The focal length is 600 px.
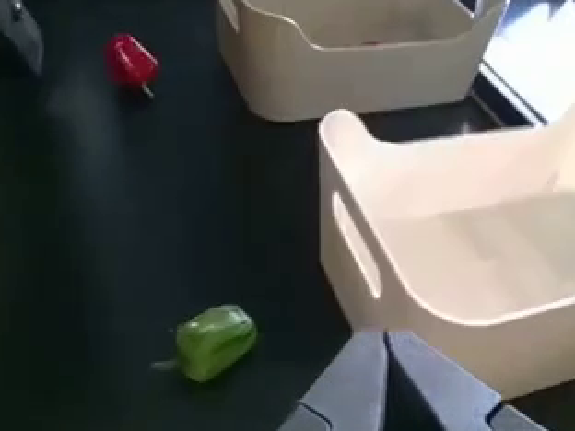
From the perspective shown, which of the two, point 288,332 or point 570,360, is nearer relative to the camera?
point 570,360

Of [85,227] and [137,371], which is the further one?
[85,227]

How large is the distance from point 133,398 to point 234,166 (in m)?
0.170

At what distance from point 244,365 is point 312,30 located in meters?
0.341

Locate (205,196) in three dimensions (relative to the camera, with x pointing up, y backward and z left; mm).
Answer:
(11, -362, 48)

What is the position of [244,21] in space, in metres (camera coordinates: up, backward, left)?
(0.122, -0.390, 0.026)

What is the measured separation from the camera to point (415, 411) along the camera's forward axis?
0.077 metres

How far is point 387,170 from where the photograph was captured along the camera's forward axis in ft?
1.055

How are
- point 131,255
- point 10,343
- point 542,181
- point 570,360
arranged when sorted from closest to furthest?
point 570,360 < point 10,343 < point 131,255 < point 542,181

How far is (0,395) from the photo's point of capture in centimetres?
25.8

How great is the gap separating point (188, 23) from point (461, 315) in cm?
36.0

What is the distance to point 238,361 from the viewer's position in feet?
0.907

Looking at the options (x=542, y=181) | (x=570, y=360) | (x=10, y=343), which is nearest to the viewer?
(x=570, y=360)

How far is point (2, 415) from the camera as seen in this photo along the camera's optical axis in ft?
0.823

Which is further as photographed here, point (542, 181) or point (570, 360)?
point (542, 181)

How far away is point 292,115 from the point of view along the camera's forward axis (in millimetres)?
419

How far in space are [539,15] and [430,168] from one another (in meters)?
2.892

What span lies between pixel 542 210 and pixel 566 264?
0.147 ft

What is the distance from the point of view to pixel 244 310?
0.299 m

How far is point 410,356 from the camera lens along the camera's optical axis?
0.289ft

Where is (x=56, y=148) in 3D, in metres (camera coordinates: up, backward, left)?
(0.041, -0.387, 0.143)

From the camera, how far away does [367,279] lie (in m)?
0.253

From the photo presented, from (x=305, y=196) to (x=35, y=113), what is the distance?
0.623ft
